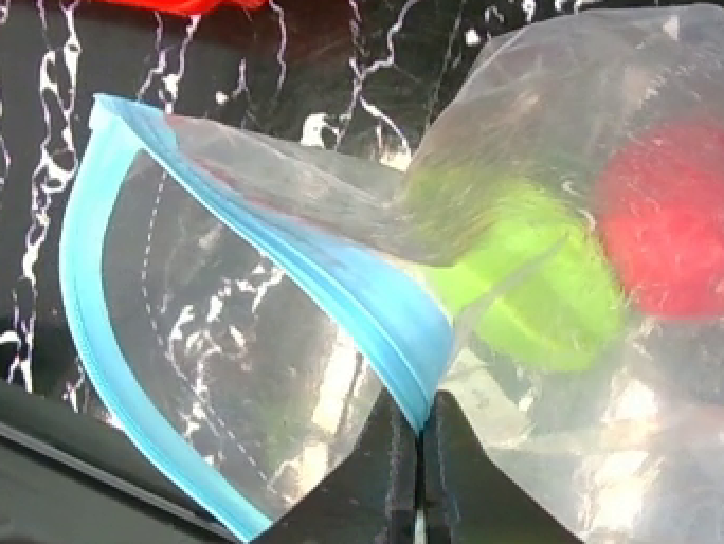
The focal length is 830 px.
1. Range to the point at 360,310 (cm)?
~13.0 centimeters.
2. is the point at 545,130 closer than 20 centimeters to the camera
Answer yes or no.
No.
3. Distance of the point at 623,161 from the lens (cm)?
~35.4 centimeters.
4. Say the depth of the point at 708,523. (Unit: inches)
~13.9 inches.
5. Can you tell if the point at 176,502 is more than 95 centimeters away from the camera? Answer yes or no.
No.
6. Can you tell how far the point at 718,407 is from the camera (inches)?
~13.6 inches.
